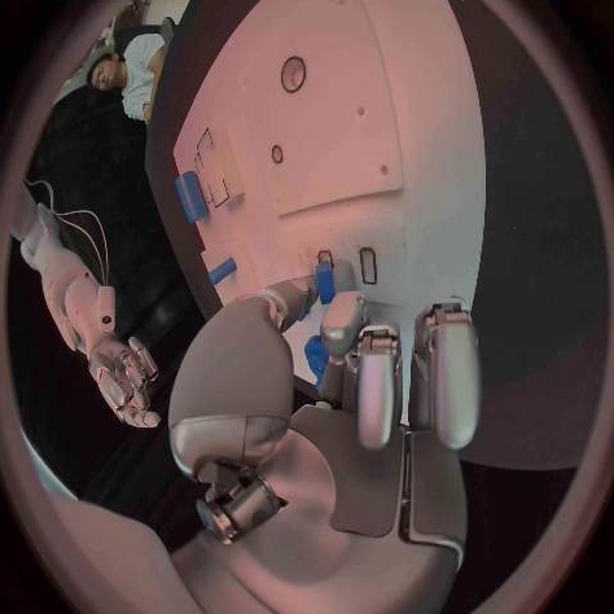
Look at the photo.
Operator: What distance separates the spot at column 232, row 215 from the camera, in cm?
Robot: 20.3 cm.
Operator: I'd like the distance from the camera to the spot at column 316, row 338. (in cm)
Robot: 21.6 cm.
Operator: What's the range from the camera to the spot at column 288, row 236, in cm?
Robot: 16.0 cm.
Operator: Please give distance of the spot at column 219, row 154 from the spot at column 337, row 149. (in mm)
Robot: 129 mm.
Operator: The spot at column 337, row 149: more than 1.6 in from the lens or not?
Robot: Yes.
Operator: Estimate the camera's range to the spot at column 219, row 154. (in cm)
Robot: 14.3 cm.
